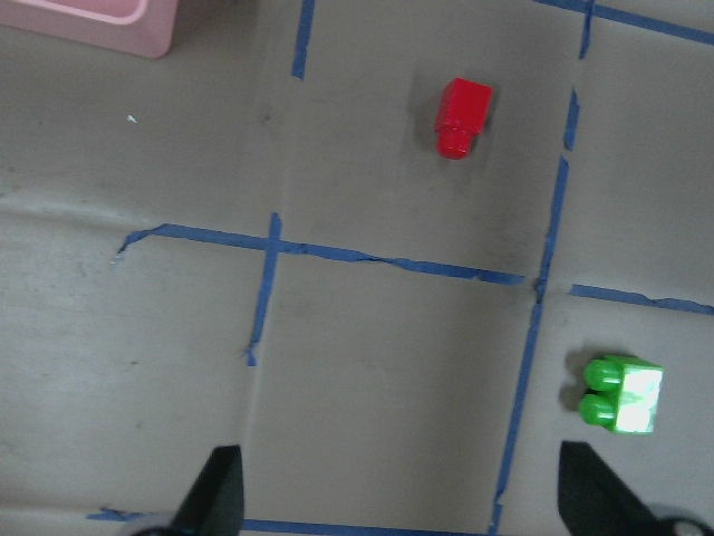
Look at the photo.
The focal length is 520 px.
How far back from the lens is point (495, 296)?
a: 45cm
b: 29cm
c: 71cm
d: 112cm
a
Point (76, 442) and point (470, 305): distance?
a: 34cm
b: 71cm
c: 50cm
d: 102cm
a
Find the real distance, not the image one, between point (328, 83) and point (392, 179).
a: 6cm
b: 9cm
b
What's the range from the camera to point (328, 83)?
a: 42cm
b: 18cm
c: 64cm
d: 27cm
a
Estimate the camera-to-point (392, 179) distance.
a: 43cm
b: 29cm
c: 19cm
a
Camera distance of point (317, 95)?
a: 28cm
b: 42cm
b
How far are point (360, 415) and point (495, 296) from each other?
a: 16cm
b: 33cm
a
